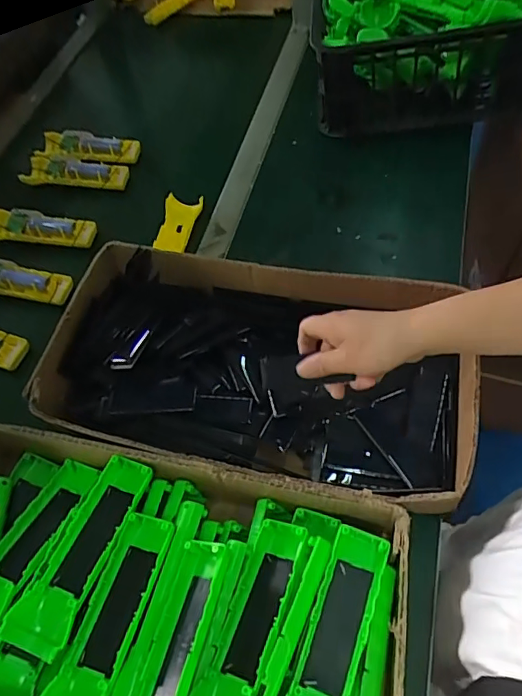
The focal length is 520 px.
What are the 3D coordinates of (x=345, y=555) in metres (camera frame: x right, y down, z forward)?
(0.069, 0.169, 0.420)

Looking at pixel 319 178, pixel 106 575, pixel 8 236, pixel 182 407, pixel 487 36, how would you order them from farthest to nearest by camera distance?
pixel 319 178, pixel 8 236, pixel 487 36, pixel 182 407, pixel 106 575

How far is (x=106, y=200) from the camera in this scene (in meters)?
0.836

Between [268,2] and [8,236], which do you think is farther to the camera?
[268,2]

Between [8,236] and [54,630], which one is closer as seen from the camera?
[54,630]

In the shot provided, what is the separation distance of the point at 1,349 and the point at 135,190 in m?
0.348

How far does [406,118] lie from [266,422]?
21.17 inches

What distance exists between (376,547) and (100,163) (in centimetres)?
72.2

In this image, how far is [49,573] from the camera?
426mm

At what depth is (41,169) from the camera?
843 mm

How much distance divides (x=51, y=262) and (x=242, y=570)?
1.826 ft

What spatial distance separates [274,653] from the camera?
366 mm

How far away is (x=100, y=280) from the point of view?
1.941 ft

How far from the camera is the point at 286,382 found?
1.706 feet

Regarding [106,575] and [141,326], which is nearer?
[106,575]

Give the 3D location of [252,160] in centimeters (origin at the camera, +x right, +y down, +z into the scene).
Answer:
(-1.3, -28.5, 78.0)

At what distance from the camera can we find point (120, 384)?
536 mm

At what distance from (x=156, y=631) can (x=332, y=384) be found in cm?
24.8

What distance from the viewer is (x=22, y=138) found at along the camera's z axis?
859 millimetres

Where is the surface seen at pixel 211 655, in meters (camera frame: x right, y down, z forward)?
(-0.037, 0.231, 0.387)

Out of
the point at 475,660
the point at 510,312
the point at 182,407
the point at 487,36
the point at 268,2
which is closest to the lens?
the point at 475,660

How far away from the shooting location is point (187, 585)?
1.386 feet

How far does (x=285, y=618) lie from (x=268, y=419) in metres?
0.189
